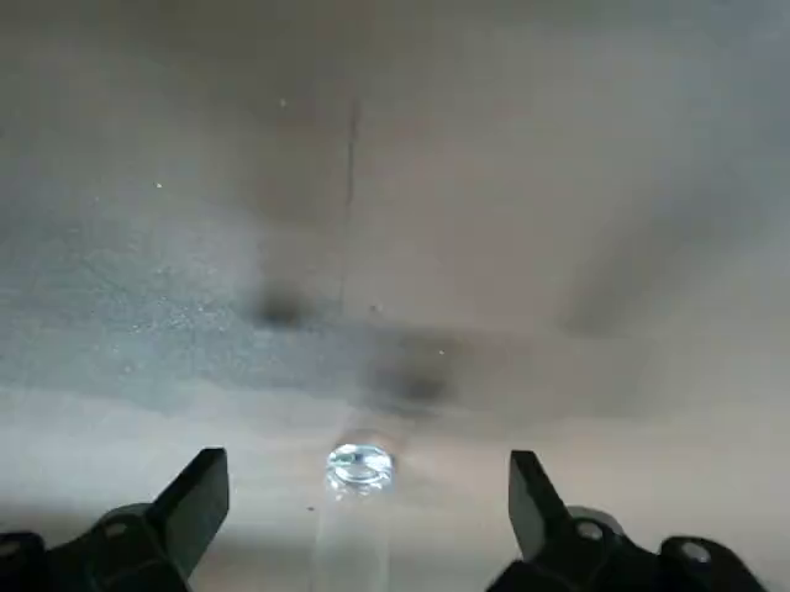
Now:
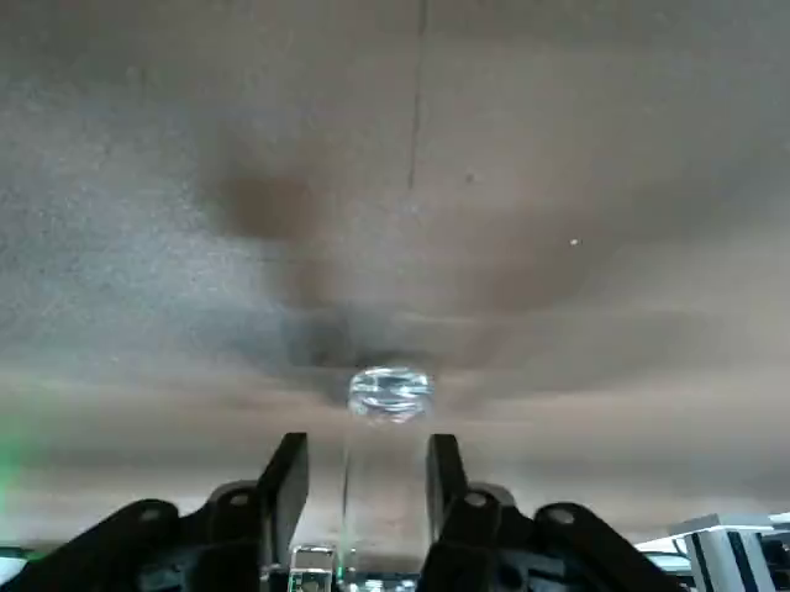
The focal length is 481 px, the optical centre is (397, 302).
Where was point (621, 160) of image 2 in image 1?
[457, 305]
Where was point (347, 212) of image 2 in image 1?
[300, 321]
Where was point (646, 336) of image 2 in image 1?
[505, 428]
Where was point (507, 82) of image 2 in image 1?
[389, 259]
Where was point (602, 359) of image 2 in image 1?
[479, 448]
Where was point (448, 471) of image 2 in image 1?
on the gripper
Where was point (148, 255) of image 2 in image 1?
[165, 338]
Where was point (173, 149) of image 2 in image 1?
[203, 275]
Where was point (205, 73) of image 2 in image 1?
[232, 240]
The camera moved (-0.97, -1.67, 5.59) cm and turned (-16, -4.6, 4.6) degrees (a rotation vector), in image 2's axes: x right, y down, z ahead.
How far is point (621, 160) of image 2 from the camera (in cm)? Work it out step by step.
Same point in image 1: (457, 305)
Lens distortion: small
With the camera's turn undone = (457, 305) rotated by (16, 4.6, -4.6) degrees = (495, 160)
Disparity in x = 495 − 621 = -126 px
Pixels from centre = 495 − 397 = 98 px
Depth = (focal length × move right − pixels from centre × move ahead) / disparity = (481 × (-0.97) − 98 × 5.59) / (-126) = (-466.57 − 547.82) / (-126) = -1014.39 / (-126) = 8.1 cm
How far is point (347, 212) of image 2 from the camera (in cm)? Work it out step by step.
Same point in image 1: (300, 321)
Lens distortion: small
With the camera's turn undone = (300, 321) rotated by (16, 4.6, -4.6) degrees = (334, 192)
Disparity in y = 192 − 212 = -20 px
Pixels from centre = 192 − 302 = -110 px
Depth = (focal length × move down − pixels from centre × move ahead) / disparity = (481 × (-1.67) − (-110) × 5.59) / (-20) = (-803.27 − (-614.9)) / (-20) = -188.37 / (-20) = 9.4 cm
